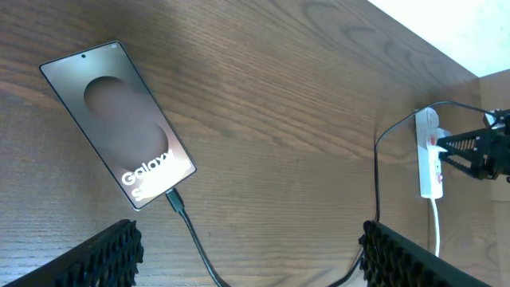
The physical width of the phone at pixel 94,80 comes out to 76 mm.
